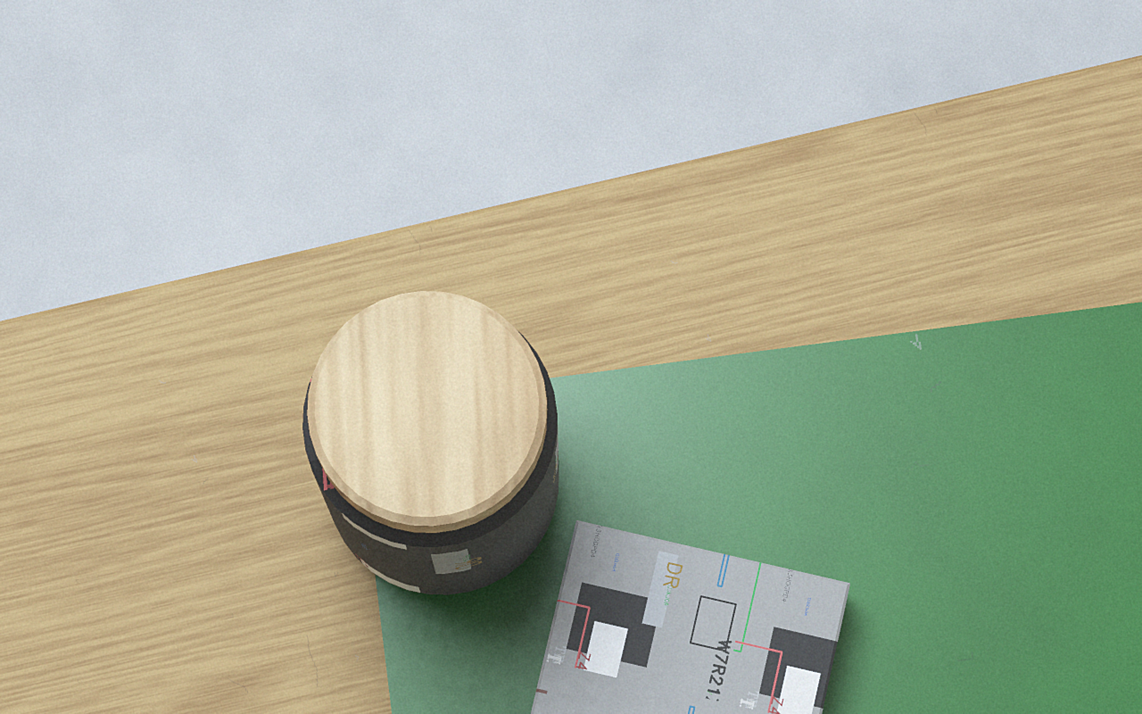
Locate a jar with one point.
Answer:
[434,442]

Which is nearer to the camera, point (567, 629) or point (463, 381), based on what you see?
point (463, 381)

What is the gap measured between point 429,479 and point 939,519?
0.593 feet

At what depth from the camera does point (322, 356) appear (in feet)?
2.881

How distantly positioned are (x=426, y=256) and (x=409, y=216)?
0.646 m

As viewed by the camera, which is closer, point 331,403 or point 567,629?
point 331,403

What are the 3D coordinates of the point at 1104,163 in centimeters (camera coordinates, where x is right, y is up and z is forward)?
(15.6, 5.6, 100.7)

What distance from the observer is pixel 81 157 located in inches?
65.03

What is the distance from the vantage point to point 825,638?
0.955 metres

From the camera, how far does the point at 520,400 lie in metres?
0.874

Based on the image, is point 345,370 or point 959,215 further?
point 959,215

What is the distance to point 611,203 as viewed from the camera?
3.295ft

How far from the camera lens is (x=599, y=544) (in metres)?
0.960

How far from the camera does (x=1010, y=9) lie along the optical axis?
1.667 m

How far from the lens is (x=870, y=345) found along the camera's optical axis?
99.3 cm

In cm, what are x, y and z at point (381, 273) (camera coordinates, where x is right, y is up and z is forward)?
(-5.5, 2.4, 100.0)

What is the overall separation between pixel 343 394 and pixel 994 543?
0.212 meters

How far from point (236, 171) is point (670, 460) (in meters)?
0.700
